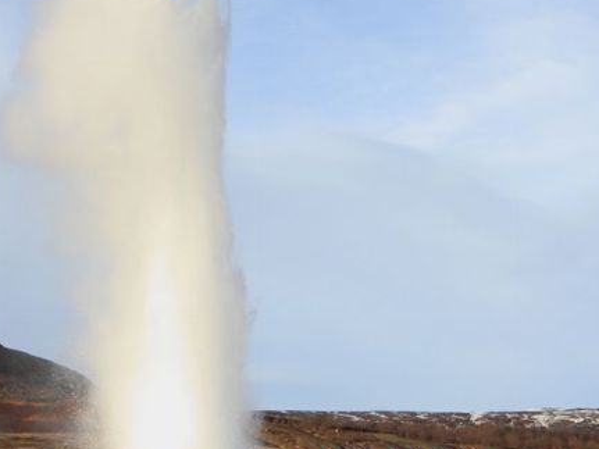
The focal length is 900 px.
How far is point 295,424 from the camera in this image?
228 feet

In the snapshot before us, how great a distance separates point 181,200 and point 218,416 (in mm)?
5997

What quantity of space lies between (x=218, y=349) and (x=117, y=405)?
307 cm

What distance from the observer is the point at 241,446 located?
24090 millimetres

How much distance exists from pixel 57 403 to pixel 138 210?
1740 inches

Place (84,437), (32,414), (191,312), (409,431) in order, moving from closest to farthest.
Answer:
(191,312) < (84,437) < (32,414) < (409,431)

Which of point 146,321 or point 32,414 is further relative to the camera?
point 32,414

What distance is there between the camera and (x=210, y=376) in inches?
932

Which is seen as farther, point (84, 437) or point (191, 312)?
point (84, 437)

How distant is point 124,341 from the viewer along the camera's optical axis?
80.8 ft

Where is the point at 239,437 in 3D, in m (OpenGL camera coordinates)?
(-1.56, -5.60, -23.94)

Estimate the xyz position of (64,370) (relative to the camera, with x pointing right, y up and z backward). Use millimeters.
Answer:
(-20676, -12866, -80836)

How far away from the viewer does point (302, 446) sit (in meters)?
56.6

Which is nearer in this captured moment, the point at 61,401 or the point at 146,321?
the point at 146,321

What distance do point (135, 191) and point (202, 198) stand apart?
2.01m

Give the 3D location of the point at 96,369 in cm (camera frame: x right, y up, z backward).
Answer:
(-554, -395, -2502)

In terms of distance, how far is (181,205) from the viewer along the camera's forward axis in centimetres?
2515

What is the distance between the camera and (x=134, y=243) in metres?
25.2

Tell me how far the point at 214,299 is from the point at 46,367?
58.9 m

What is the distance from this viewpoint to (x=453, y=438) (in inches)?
2972

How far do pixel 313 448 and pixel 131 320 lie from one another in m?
34.4

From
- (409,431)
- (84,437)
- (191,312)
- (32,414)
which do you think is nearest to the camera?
(191,312)

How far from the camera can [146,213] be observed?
25222mm
